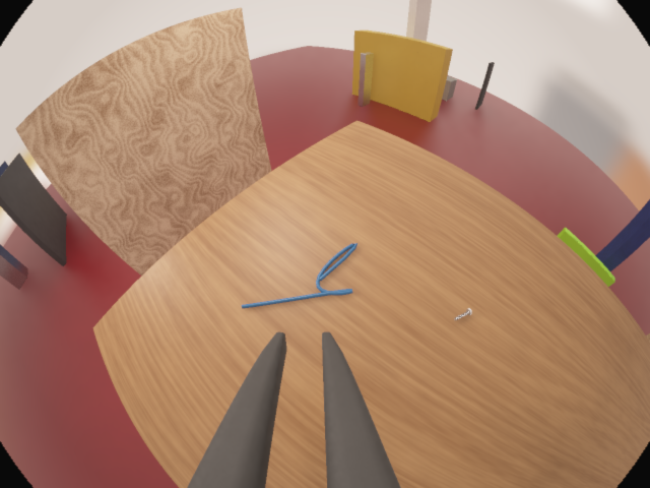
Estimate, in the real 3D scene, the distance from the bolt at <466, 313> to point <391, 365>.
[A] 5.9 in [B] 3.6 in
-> [B] 3.6 in
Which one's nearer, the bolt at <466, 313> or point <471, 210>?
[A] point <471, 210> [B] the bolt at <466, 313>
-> [B] the bolt at <466, 313>
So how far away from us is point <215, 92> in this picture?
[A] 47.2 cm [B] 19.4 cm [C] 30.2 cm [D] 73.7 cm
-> [A] 47.2 cm
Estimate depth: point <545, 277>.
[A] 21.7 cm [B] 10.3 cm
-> [A] 21.7 cm
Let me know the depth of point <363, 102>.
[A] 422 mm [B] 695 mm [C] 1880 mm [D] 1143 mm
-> [C] 1880 mm
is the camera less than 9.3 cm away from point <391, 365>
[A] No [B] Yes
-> [A] No
